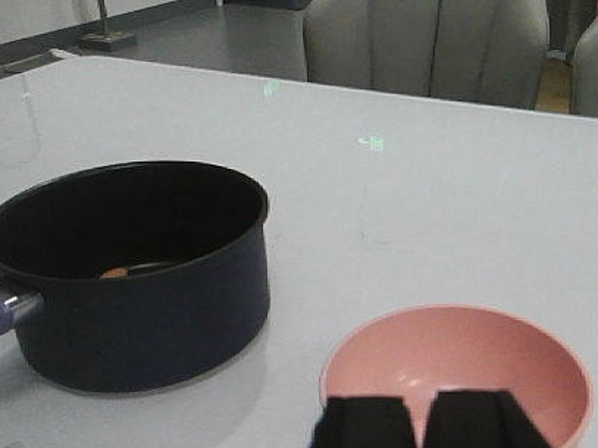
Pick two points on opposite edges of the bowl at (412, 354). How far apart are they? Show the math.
Real size ≈ 13.2 cm
Opposite edges: (324, 366), (590, 387)
Apparent size = sqrt((590 - 324)^2 + (387 - 366)^2) = 267 px
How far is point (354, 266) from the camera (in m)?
0.572
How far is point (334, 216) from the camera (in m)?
0.651
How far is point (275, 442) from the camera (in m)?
0.402
